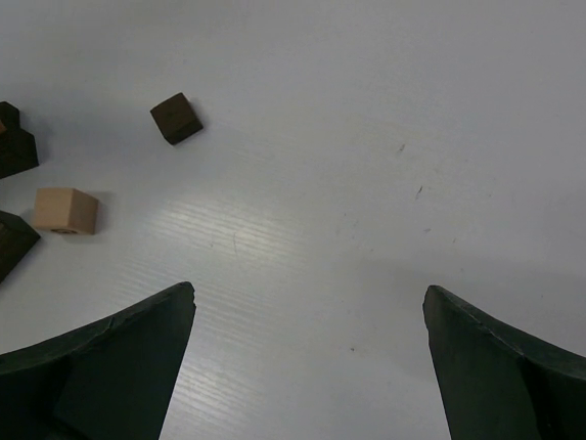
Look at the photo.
Given a maximum jaw aperture of 0.07 m, is the dark brown cube seen at x=176, y=120 narrow enough to be grasped between the jaws? Reply YES or NO.
YES
When the dark brown block seen at x=12, y=150 is moved to the dark brown cube seen at x=176, y=120, does it go right or left in the photo?
Right
